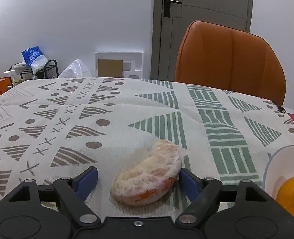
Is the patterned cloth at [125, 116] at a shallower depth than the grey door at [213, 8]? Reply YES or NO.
YES

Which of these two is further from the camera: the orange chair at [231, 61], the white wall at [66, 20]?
the white wall

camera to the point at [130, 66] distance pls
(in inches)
60.6 inches

